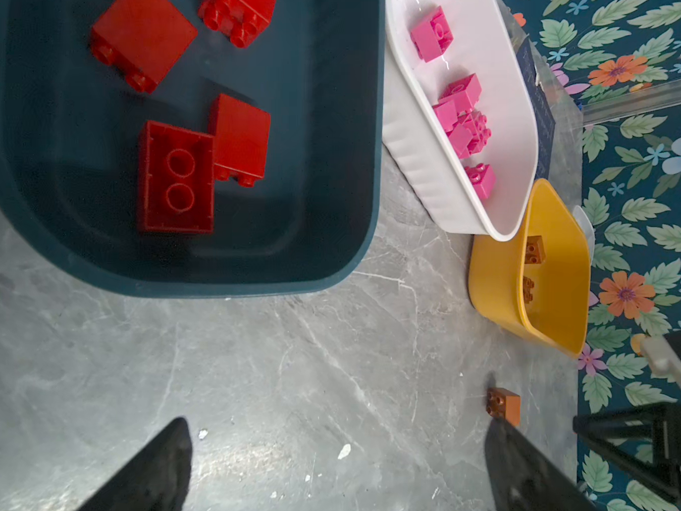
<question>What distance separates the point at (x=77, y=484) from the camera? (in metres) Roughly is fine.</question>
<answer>0.16 metres</answer>
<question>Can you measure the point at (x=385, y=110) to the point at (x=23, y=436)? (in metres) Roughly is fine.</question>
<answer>0.27 metres</answer>
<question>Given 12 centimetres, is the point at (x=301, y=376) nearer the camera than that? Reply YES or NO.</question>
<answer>NO</answer>
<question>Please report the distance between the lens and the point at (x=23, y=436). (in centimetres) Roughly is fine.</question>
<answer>15 centimetres</answer>
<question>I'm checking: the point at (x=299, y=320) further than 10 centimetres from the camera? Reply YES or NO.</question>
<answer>YES</answer>
